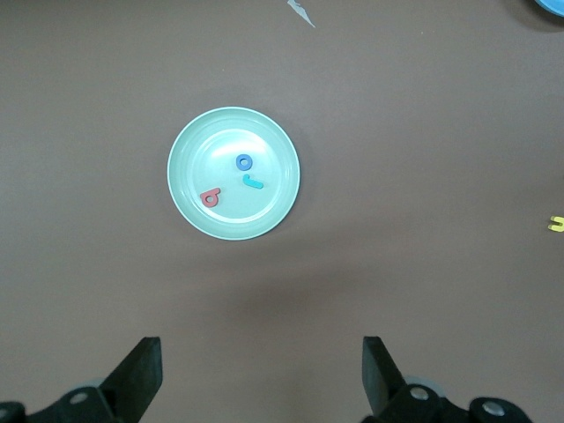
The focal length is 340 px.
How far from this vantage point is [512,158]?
53.7 centimetres

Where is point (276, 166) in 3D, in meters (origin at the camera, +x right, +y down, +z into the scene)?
(-0.013, -0.074, 0.525)

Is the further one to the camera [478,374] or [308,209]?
[478,374]

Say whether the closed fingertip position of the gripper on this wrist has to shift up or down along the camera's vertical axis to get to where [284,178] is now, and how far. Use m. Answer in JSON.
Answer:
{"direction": "up", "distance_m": 0.119}

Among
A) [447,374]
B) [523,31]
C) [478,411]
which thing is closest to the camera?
[478,411]

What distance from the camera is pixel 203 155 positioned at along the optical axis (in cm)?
52.1

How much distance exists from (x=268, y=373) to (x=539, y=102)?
2.021 feet

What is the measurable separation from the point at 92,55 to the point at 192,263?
13.81 inches

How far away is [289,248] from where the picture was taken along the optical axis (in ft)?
1.806

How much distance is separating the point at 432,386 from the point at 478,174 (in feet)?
1.203

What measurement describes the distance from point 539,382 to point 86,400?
0.736m

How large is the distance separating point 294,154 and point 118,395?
427 millimetres

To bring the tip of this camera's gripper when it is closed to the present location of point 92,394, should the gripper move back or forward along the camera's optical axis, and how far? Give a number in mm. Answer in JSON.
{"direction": "back", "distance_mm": 59}

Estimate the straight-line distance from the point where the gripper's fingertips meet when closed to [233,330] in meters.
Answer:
0.431

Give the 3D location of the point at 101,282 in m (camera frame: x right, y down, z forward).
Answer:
(-0.299, 0.110, 0.554)

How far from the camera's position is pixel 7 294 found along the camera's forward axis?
0.555m

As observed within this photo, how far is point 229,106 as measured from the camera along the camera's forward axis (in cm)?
52.1

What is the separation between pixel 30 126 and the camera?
520mm

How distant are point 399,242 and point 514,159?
0.223m

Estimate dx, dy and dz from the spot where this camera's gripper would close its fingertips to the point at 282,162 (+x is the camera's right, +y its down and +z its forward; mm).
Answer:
(7, -143, 358)

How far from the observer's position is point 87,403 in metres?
0.100

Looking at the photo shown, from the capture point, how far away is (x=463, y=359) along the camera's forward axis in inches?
22.83

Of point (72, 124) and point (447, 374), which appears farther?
point (447, 374)

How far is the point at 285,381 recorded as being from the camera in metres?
0.581

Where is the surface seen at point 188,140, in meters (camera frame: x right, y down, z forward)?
(-0.144, -0.112, 0.509)

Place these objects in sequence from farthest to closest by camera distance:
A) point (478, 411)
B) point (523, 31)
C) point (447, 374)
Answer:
point (447, 374) → point (523, 31) → point (478, 411)

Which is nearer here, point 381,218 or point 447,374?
point 381,218
